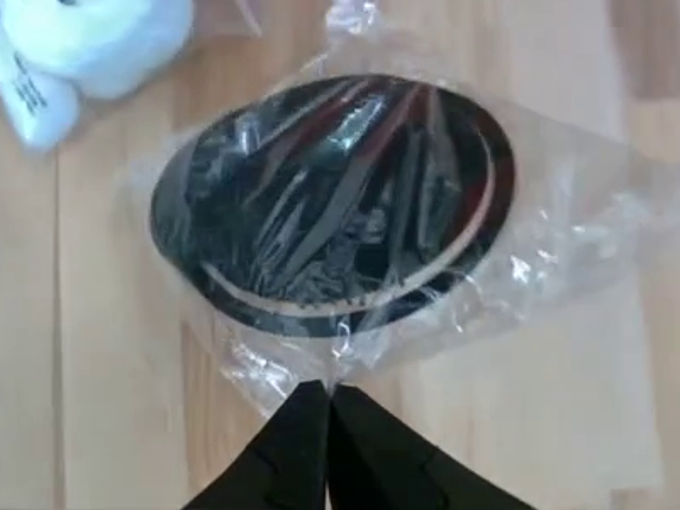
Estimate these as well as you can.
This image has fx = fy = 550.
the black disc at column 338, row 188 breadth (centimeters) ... 9.4
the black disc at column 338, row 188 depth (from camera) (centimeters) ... 20.1
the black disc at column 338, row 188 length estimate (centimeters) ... 13.3
